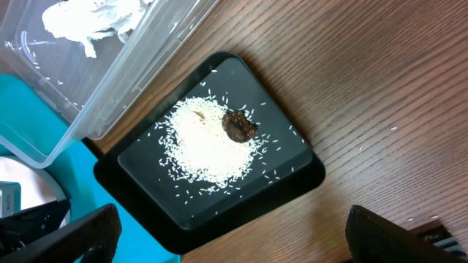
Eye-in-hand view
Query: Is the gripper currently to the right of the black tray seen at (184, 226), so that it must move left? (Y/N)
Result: Y
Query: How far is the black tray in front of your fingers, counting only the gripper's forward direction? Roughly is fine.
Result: 215 millimeters
